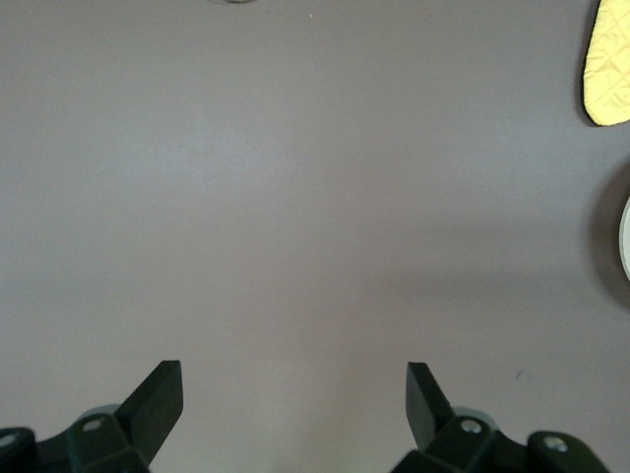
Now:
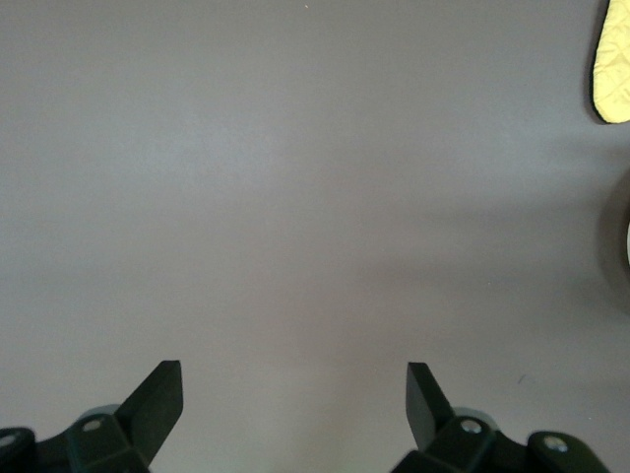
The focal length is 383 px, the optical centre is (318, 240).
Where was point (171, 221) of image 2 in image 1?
[180, 219]
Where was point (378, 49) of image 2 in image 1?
[379, 56]
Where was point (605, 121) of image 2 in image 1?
[596, 124]
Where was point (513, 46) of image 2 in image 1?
[507, 53]
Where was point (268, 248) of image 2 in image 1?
[273, 246]
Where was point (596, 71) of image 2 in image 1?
[586, 76]
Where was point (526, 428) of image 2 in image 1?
[525, 426]
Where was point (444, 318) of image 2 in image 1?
[444, 314]
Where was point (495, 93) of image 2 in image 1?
[491, 96]
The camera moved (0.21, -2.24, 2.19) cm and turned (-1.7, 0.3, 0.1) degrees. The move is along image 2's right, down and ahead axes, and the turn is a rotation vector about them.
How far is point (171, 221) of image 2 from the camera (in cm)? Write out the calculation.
Match in image 1: (180, 219)
Lens distortion: small
With the camera's turn undone = (180, 219) rotated by (1.7, -0.3, -0.1) degrees = (177, 208)
Shift in y = 208 − 221 = -13 px
Pixels from centre = 208 − 240 = -32 px
Depth = (focal length × move down − pixels from centre × move ahead) / shift = (383 × (-2.24) − (-32) × 2.19) / (-13) = (-857.92 − (-70.08)) / (-13) = -787.84 / (-13) = 60.6 cm
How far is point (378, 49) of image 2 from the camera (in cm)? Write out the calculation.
Match in image 1: (379, 56)
Lens distortion: small
With the camera's turn undone = (379, 56) rotated by (1.7, -0.3, -0.1) degrees = (378, 42)
Shift in y = 42 − 49 = -7 px, too small to triangulate
Depth ≈ 55.9 cm
